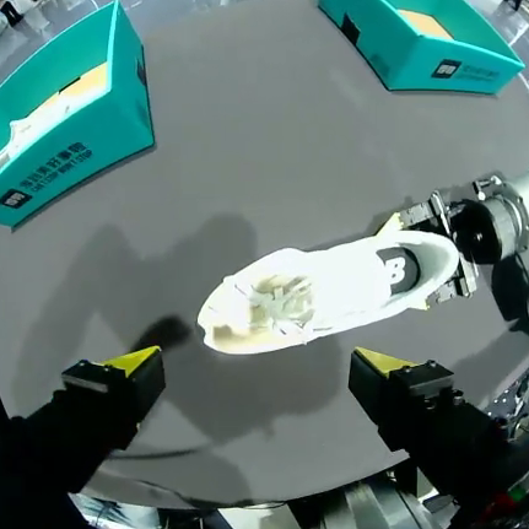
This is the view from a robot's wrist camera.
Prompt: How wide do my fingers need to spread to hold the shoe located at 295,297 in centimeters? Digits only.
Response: 7.9

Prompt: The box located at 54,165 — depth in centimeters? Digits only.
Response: 25.8

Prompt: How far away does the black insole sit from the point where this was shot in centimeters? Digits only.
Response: 28.2

